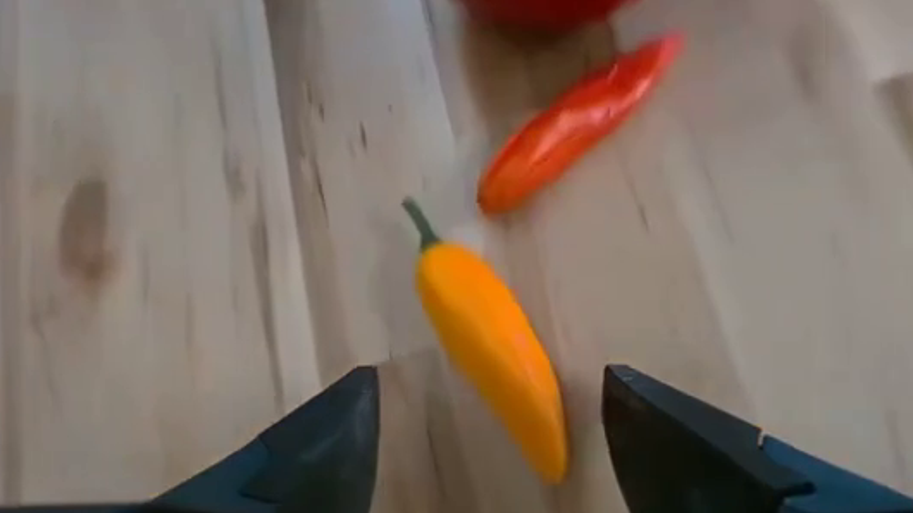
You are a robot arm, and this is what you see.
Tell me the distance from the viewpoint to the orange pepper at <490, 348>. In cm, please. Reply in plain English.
The depth is 11.2 centimeters.
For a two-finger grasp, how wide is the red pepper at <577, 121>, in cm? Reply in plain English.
It's about 1.3 centimeters across.
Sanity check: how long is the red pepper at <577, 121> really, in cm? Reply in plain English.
About 5.9 centimeters, I think.
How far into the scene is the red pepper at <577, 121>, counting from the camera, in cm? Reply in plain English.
About 11.9 centimeters.
